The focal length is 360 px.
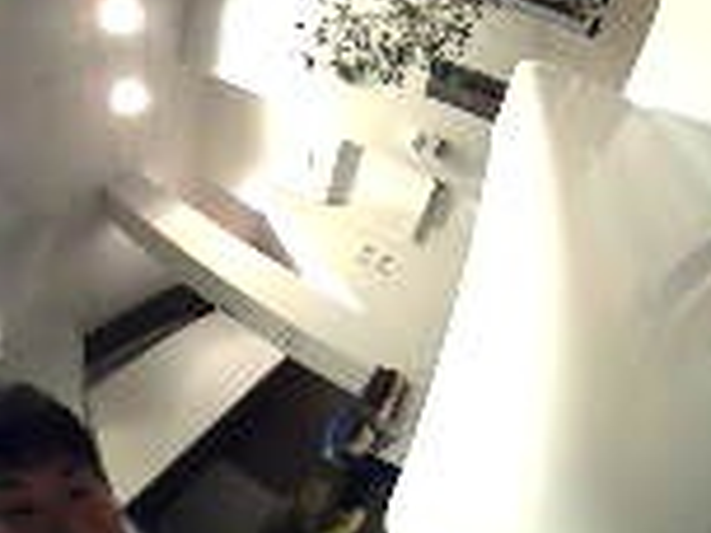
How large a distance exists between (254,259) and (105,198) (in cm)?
204.9

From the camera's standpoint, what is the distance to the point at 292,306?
3.137 m

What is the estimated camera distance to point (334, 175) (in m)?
3.689

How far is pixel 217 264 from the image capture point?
10.681ft

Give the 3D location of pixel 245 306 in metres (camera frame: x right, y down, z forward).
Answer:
(-0.970, 0.383, 3.253)

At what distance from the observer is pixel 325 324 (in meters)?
3.071

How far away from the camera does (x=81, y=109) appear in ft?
8.965

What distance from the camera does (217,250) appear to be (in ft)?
10.977

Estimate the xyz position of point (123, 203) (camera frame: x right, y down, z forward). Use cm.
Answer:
(-248.9, -54.0, 346.9)

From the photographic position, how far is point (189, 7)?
300.1 cm

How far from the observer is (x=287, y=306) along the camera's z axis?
3131mm

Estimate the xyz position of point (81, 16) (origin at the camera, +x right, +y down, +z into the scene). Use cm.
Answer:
(-244.8, -196.2, 212.3)

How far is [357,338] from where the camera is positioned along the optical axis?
9.982ft
